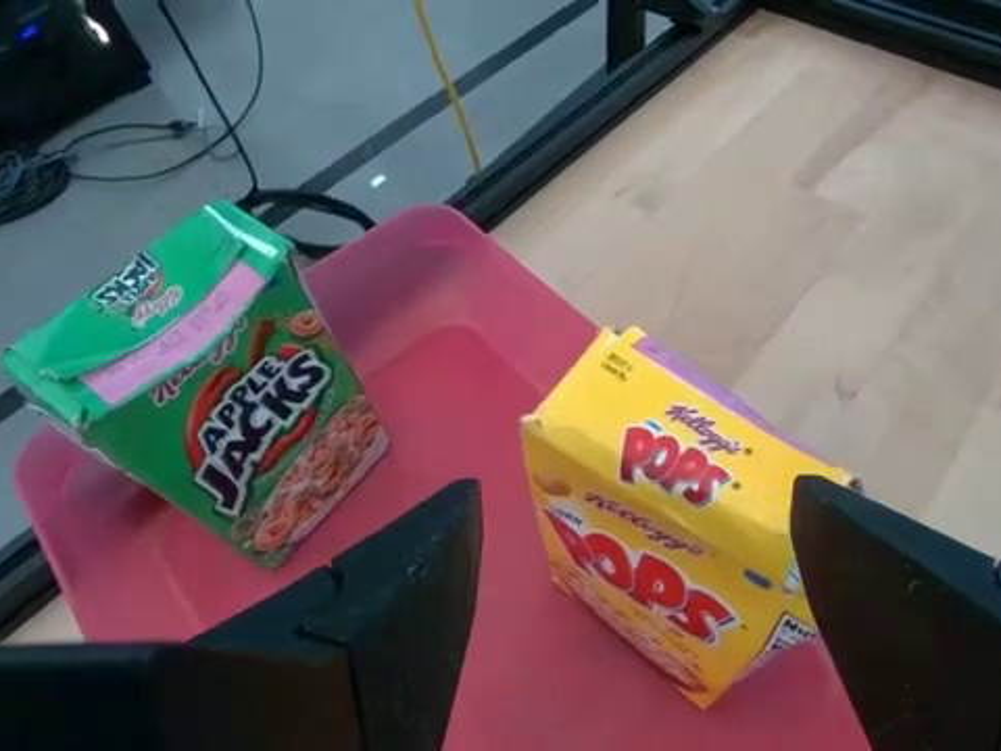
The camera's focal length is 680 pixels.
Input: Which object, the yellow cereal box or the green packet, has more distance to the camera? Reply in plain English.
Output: The green packet, I'd say.
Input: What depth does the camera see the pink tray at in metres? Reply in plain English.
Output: Depth: 0.325 metres.
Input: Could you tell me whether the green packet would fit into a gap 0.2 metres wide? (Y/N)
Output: Y
